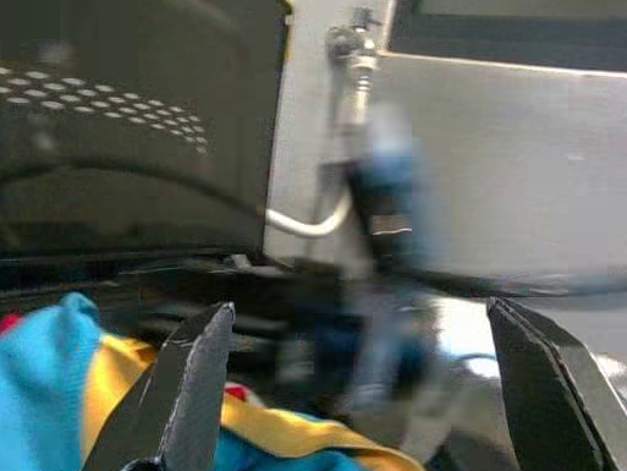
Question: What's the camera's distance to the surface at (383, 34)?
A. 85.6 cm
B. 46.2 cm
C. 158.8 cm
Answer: A. 85.6 cm

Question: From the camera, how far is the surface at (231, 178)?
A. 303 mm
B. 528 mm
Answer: B. 528 mm

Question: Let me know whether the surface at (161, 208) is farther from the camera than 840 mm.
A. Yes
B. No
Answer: B. No

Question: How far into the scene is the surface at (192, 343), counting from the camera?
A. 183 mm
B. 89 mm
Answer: B. 89 mm

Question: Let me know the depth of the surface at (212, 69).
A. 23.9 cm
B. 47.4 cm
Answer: B. 47.4 cm

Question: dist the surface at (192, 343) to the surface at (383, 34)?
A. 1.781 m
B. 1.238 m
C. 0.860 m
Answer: C. 0.860 m

